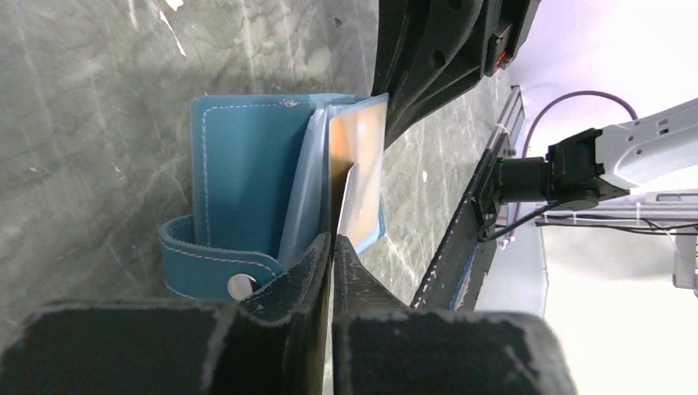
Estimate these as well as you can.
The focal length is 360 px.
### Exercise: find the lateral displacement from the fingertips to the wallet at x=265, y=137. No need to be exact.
3 cm left

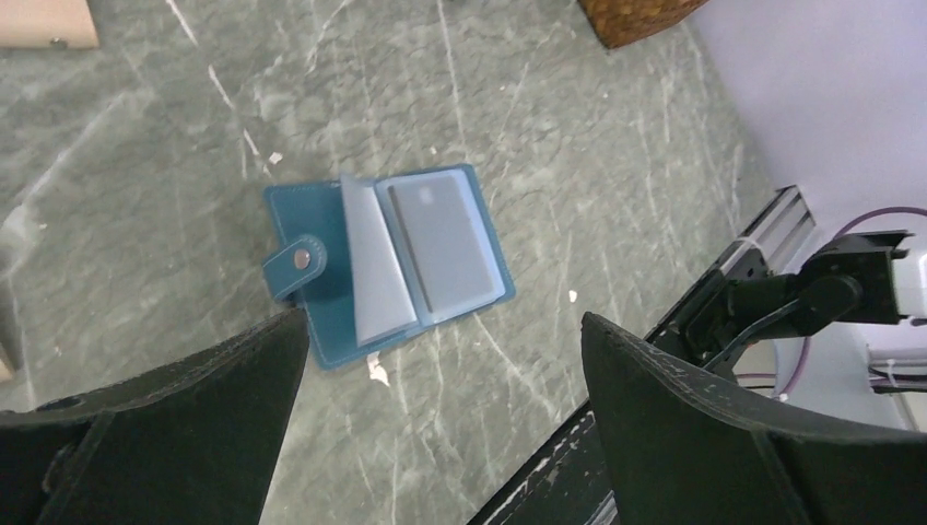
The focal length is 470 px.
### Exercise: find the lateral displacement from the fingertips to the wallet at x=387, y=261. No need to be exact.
4 cm left

